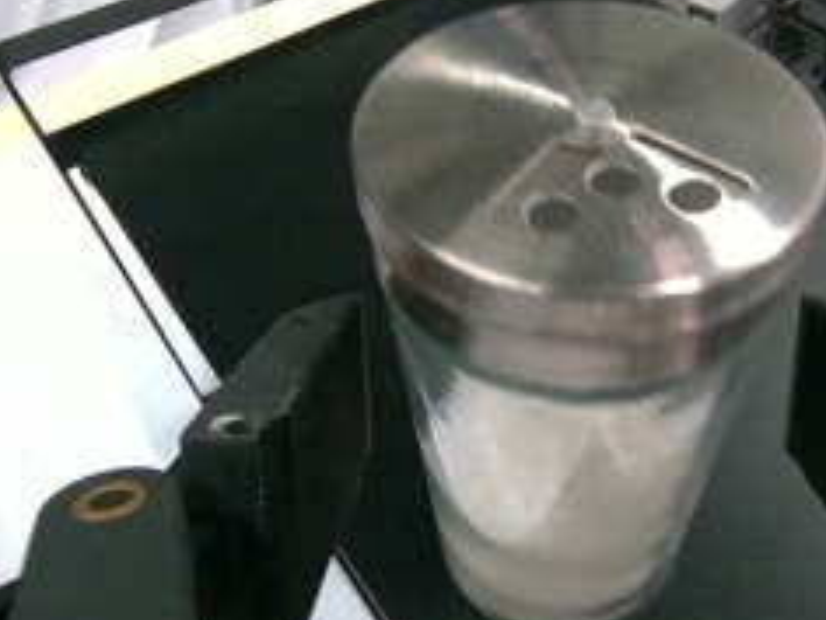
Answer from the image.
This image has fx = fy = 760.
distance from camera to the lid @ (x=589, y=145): 8 cm
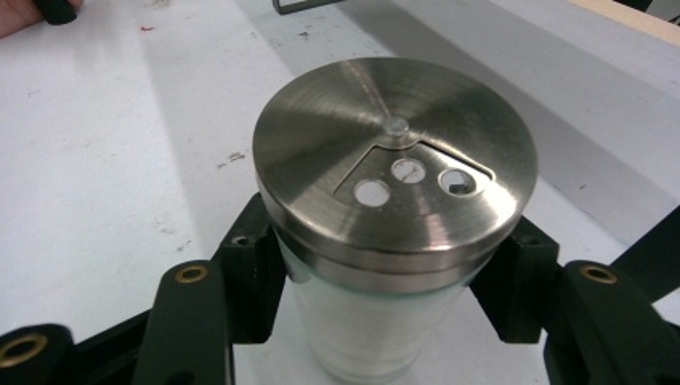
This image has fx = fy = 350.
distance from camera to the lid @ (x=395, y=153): 5 cm
